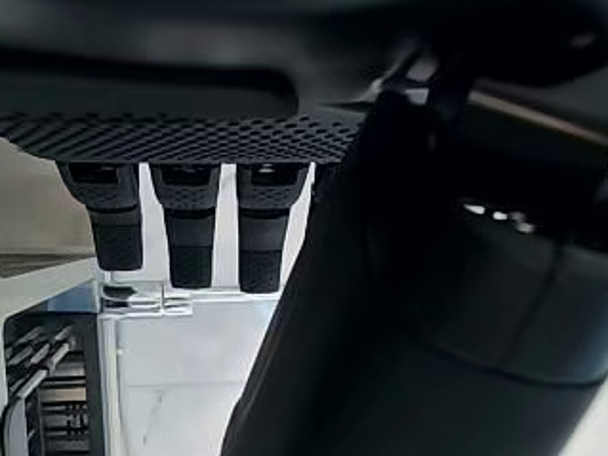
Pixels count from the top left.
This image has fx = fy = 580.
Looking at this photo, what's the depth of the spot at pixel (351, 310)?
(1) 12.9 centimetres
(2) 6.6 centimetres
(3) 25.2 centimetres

2

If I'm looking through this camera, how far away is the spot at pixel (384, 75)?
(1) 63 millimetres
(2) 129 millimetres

1

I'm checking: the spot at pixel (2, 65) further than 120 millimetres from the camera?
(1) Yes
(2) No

2

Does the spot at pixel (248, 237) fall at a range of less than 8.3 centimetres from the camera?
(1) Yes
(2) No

2

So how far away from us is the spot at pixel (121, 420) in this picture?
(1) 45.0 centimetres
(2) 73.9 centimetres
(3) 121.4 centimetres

2

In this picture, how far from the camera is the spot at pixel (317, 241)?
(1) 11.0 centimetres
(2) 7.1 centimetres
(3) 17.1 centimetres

2

